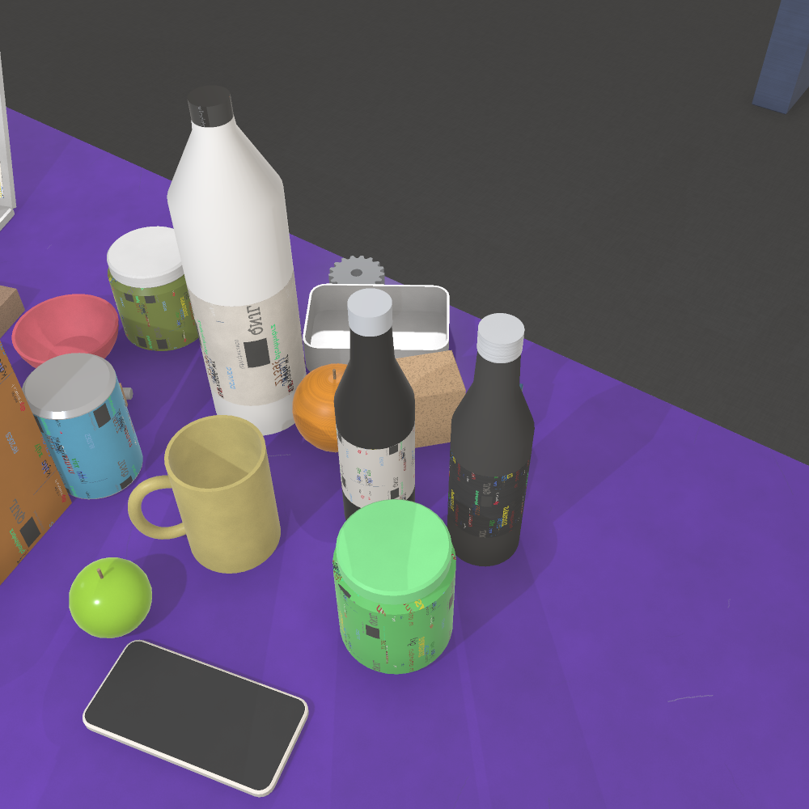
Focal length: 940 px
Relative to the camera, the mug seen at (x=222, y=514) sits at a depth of 69.6 cm.
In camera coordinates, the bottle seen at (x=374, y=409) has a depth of 66.6 cm.
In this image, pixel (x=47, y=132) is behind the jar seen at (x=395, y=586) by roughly 59.9 cm.
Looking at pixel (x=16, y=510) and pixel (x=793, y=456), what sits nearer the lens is pixel (x=16, y=510).
